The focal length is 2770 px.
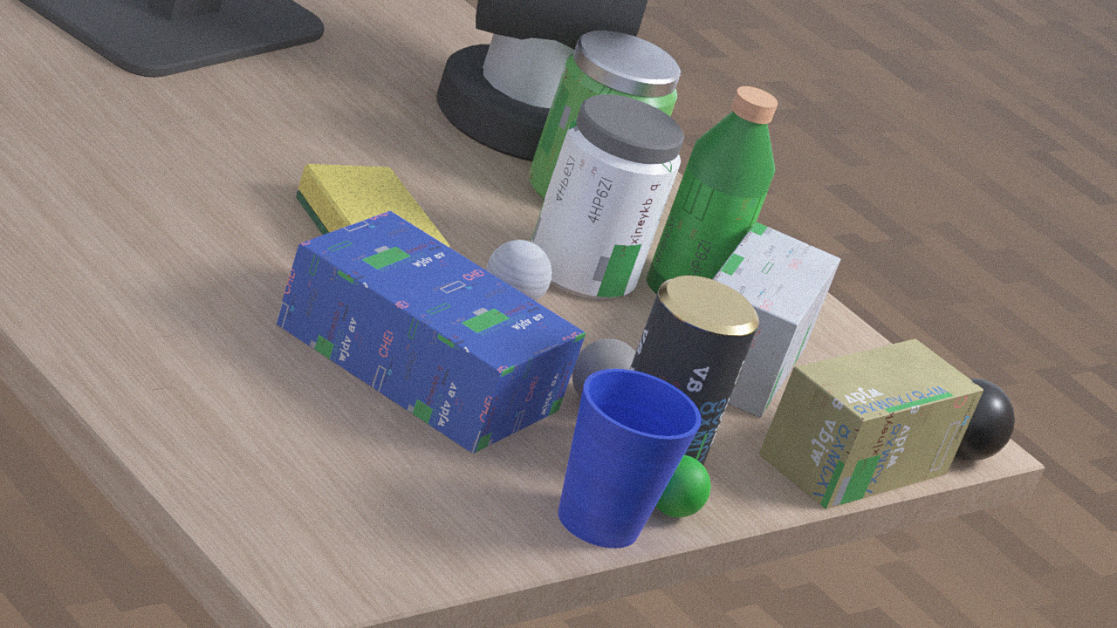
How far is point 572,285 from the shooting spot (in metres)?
1.943

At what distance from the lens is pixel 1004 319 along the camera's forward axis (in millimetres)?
3789

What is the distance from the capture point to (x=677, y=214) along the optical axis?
6.454 feet

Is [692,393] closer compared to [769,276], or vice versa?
[692,393]

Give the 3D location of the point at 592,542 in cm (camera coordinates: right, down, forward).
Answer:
(2.1, 13.8, 168.1)

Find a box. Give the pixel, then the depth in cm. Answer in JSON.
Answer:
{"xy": [429, 330], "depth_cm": 172.3}

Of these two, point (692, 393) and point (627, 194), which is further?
point (627, 194)

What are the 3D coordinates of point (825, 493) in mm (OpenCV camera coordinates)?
(173, 116, 1799)

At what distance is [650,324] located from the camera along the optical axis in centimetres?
173.3

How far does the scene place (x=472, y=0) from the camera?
4193mm

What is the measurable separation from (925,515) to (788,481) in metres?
0.116

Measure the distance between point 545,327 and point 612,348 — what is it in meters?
0.058

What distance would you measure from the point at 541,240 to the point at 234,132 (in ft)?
0.804

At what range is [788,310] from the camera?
185.7 centimetres

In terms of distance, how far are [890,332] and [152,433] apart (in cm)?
211.8

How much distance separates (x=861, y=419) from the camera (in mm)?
1769

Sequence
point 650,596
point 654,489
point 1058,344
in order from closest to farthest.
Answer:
point 654,489, point 650,596, point 1058,344

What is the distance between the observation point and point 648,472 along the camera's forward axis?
64.96 inches
